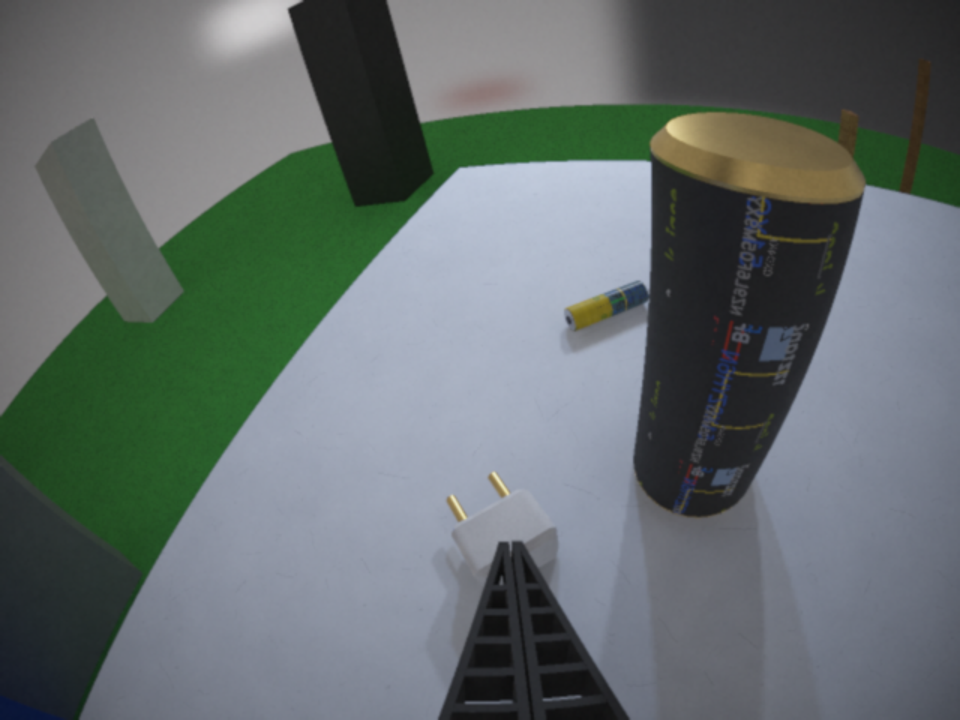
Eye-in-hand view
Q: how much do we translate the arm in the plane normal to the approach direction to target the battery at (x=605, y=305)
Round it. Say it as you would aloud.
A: Right: six centimetres / up: six centimetres.
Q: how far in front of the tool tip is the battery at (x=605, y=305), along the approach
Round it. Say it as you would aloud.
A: Twelve centimetres.
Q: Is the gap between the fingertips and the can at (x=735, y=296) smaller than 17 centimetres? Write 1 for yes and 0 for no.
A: 1
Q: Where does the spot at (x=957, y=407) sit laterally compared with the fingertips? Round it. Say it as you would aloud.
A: Right: twenty-six centimetres.
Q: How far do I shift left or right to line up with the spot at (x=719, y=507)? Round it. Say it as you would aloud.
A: Right: eight centimetres.
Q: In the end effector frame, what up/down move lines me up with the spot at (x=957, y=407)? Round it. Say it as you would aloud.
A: Up: three centimetres.
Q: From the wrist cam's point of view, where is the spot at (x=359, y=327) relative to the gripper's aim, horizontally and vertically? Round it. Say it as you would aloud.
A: Left: nine centimetres / up: five centimetres.
